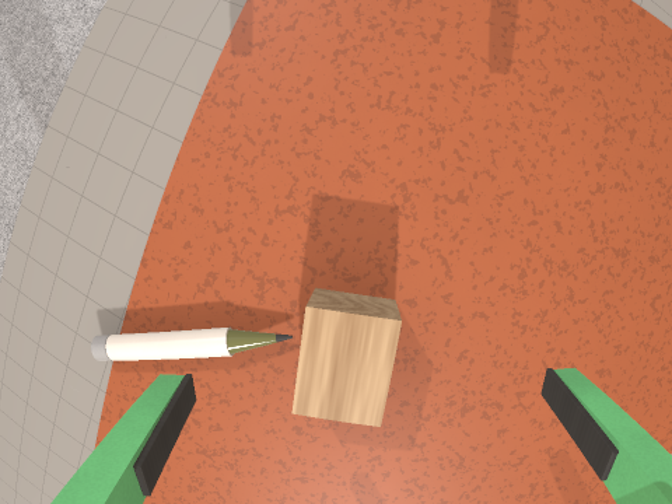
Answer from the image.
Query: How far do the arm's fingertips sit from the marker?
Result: ~0.120 meters
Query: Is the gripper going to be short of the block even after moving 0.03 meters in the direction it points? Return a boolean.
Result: true
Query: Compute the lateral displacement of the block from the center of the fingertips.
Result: left 0.006 meters
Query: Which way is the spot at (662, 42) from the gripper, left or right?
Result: right
